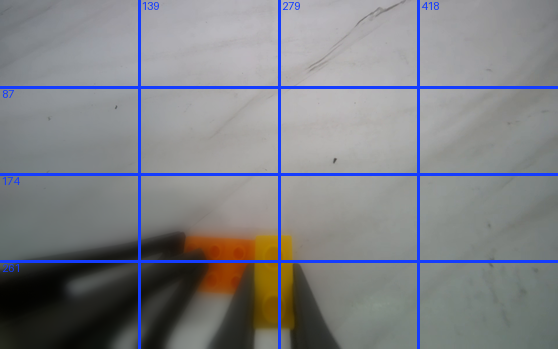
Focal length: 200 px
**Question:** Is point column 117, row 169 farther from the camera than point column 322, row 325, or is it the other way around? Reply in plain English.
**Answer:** The farther one is point column 117, row 169.

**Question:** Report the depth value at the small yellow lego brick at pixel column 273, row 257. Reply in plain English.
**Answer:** 0.082m, roughly.

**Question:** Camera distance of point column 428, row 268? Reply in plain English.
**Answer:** Depth: 0.129m.

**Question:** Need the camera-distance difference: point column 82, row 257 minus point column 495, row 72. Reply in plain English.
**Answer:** I'd say -0.066m.

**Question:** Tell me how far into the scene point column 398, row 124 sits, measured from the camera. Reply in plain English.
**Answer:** 0.157m, roughly.

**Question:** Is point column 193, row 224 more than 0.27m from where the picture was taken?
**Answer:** no

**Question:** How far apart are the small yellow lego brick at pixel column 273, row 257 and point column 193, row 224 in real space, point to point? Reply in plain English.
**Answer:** 0.091m or so.

